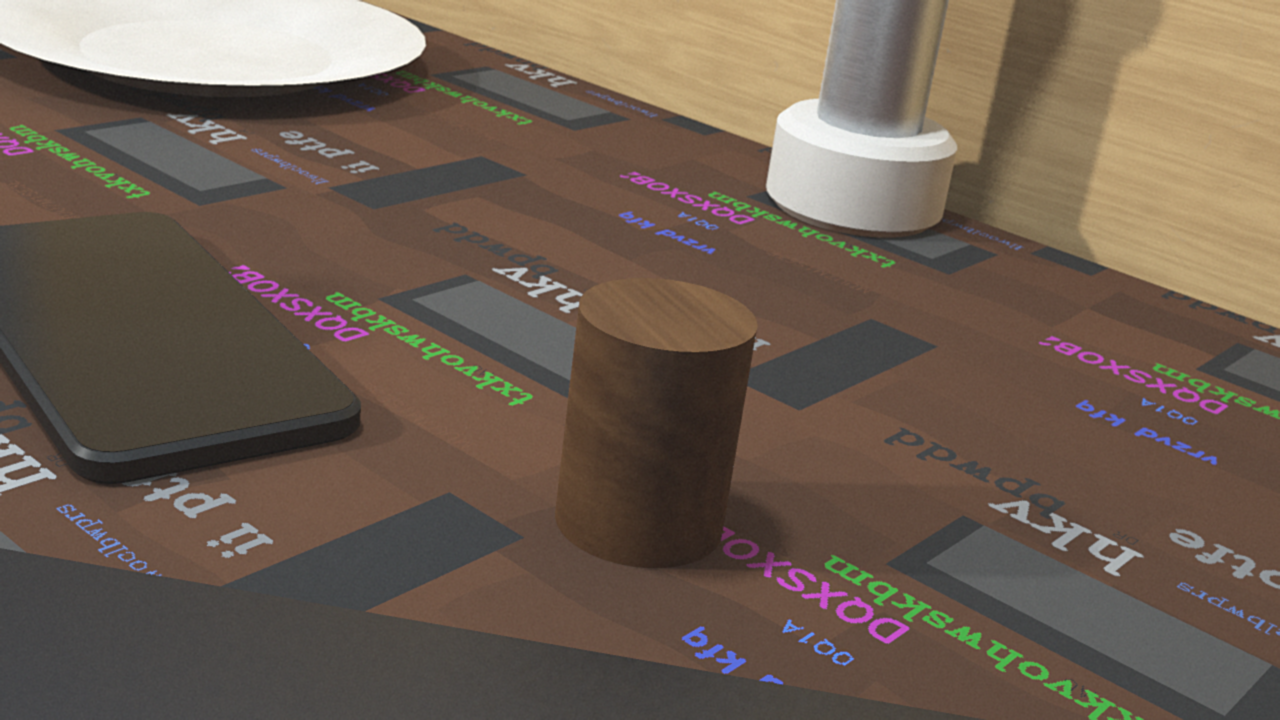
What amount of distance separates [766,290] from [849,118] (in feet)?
0.30

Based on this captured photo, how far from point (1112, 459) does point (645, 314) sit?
160 mm

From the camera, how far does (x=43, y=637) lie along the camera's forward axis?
0.28 m

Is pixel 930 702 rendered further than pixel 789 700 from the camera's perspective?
Yes

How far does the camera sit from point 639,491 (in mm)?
335

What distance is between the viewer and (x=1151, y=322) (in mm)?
522

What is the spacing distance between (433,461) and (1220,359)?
27.1 cm

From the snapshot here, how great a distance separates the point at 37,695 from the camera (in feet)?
0.86

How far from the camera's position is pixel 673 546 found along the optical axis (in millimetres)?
343

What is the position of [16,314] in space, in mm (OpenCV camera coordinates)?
(-164, -12, 402)

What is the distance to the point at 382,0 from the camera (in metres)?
0.84

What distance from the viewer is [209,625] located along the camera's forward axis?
0.28 metres

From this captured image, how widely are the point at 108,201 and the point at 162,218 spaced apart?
41 mm

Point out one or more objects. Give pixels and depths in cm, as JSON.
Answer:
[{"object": "phone", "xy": [153, 352], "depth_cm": 39.2}, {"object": "plate", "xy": [213, 42], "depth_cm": 68.3}]

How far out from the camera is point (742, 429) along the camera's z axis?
41.2 centimetres

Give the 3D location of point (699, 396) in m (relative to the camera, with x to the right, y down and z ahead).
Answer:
(0.013, 0.008, 0.327)

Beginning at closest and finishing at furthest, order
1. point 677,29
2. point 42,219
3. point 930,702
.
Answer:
point 930,702, point 42,219, point 677,29

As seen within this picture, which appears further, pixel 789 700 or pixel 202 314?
pixel 202 314
